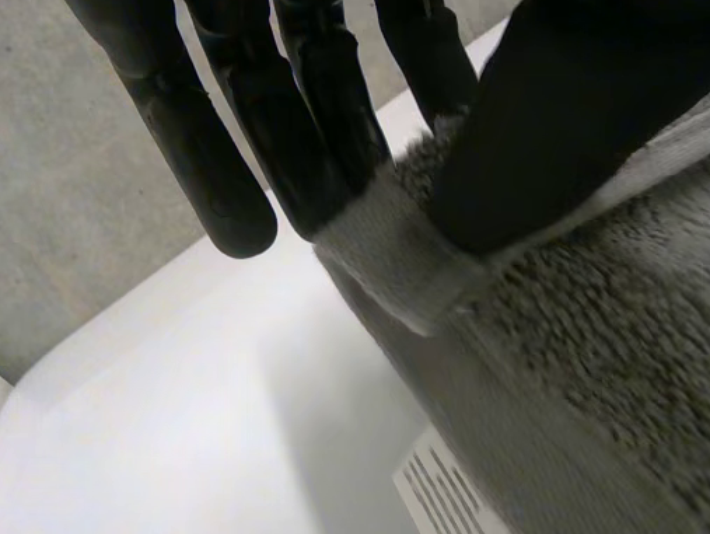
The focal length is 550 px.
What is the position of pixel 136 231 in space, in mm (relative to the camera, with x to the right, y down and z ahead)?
(-215, -35, 555)

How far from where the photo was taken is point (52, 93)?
495 millimetres

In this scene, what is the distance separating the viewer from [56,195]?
524 millimetres

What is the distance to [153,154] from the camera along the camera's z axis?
0.537m

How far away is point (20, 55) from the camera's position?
1.570 ft

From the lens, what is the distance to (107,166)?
0.528 meters

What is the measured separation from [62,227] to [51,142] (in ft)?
0.263

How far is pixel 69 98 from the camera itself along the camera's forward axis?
0.500 metres

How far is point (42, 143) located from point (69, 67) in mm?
72

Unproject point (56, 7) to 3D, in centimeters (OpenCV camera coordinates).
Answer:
(-25.4, -22.2, 47.5)

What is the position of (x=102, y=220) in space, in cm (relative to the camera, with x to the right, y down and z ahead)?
(-24.2, -4.5, 54.3)

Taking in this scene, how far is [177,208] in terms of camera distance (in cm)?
55.7

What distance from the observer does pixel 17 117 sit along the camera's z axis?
49.3 centimetres

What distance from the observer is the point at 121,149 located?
1.730ft
